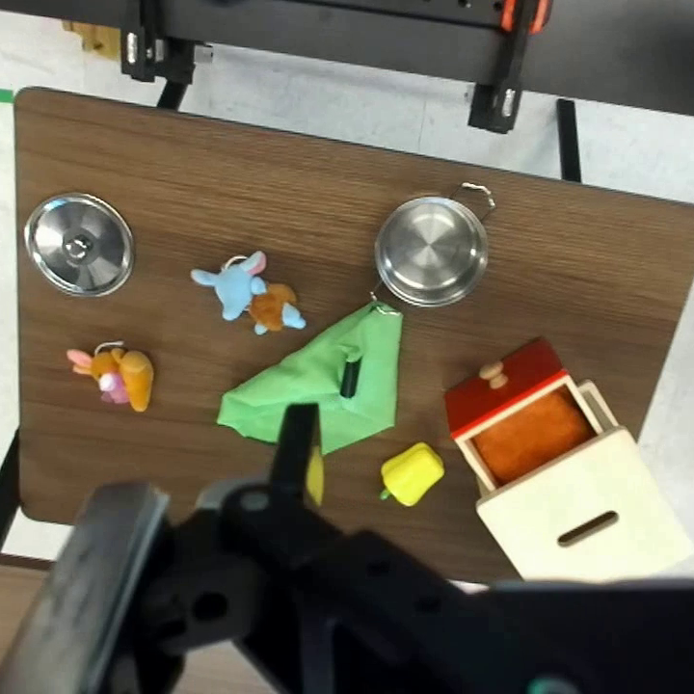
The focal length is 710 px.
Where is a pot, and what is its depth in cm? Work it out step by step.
Location: (431, 252)
Endpoints: (374, 251), (488, 251)
Apparent size = 488 - 374 = 114 px
Physical size ~ 10.3 cm
Depth = focal length * physical size / apparent size = 710 * 10.3 / 114 = 64.1 cm
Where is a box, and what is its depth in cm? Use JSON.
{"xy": [584, 496], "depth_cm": 61.0}
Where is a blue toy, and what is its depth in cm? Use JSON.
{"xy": [234, 285], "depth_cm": 64.3}
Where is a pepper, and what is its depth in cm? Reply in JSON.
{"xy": [412, 475], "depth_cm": 71.9}
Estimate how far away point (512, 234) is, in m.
0.650
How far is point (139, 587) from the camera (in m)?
0.094
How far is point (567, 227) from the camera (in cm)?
64.7
